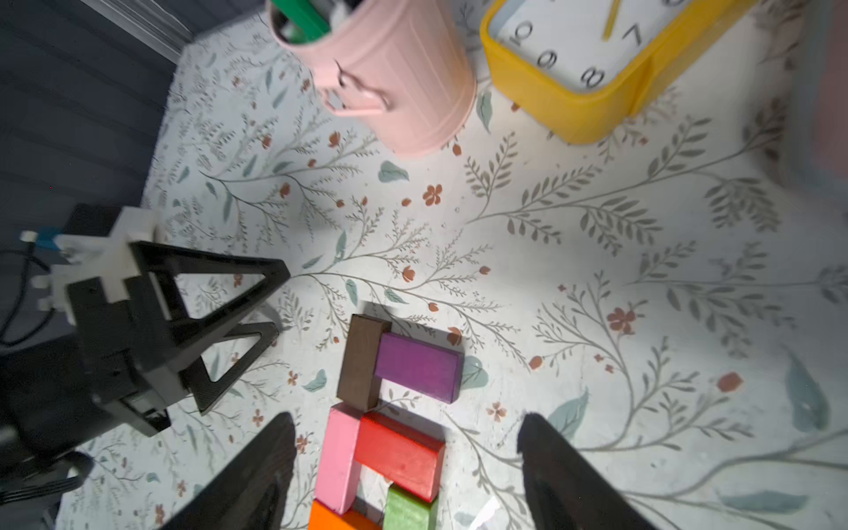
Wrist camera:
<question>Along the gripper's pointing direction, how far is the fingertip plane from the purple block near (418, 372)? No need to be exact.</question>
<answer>The purple block near (418, 372): 9 cm.</answer>
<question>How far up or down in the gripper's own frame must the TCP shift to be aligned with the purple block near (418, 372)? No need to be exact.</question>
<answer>You'd move 6 cm down.</answer>
